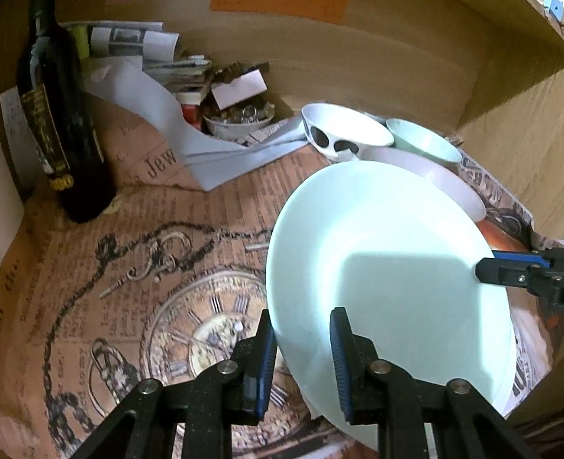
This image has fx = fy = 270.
The distance from the camera to the surface at (x=361, y=118) is 40.1 cm.
The camera depth at the surface at (x=392, y=101) is 42.8 cm.
The distance separating the surface at (x=398, y=440) and the surface at (x=439, y=307) is roughly 13.4 cm.
The range from the camera to the surface at (x=274, y=295) is 11.3 cm.
Between the surface at (x=398, y=440) and the surface at (x=505, y=316), the more distant from the lens is the surface at (x=505, y=316).
From the viewpoint of this photo, the surface at (x=439, y=307) is 15.1 cm away.
The distance from the camera to the surface at (x=238, y=223) comes out to 25.0 cm.
Going straight from the surface at (x=274, y=295) to the surface at (x=238, y=223) covers 14.6 cm.
